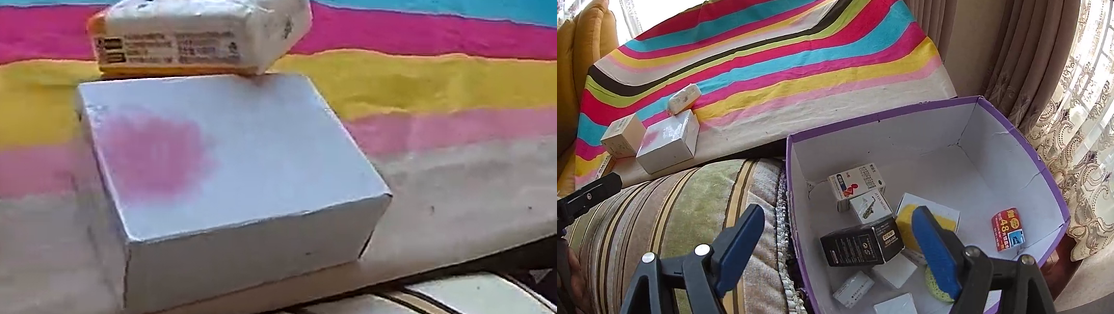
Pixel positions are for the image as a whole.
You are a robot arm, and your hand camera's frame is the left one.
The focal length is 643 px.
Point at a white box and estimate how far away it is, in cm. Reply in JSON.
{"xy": [230, 184], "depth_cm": 18.4}
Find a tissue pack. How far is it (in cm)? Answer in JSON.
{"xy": [199, 28], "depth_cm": 21.5}
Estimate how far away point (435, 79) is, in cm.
33.9
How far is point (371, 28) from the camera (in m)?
0.349
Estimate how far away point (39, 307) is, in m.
0.169
